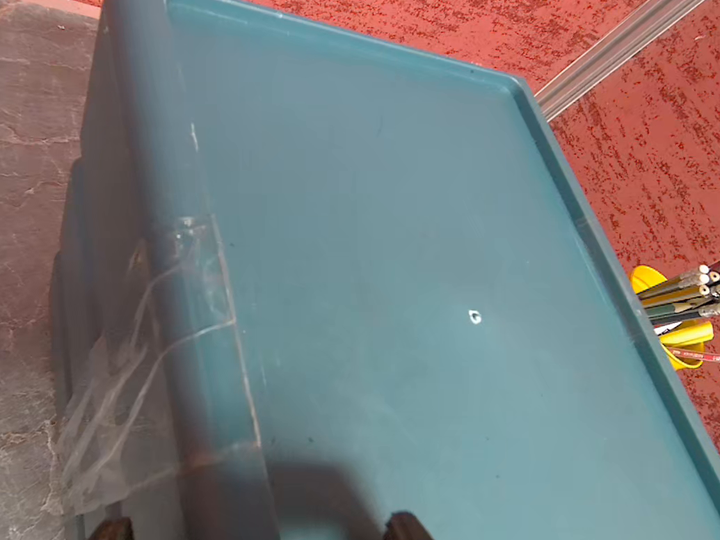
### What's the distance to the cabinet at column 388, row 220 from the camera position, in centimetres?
14.5 centimetres

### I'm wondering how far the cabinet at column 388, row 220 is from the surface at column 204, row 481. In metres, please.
0.090 metres

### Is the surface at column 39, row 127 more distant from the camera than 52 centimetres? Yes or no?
no

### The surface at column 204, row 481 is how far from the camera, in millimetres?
78 millimetres

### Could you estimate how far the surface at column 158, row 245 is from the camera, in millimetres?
94 millimetres

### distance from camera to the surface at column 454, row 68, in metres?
0.206 metres

